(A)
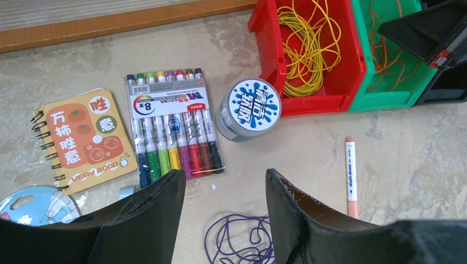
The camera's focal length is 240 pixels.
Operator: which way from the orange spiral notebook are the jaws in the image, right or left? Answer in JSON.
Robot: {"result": "right"}
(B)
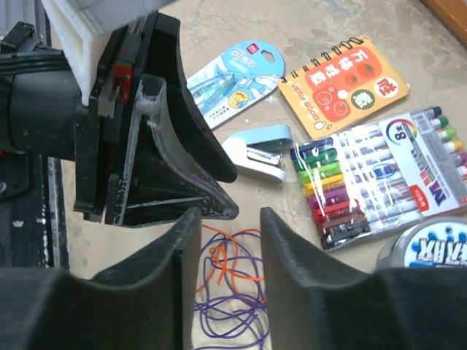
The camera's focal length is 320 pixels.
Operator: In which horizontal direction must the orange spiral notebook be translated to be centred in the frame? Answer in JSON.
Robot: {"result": "left"}
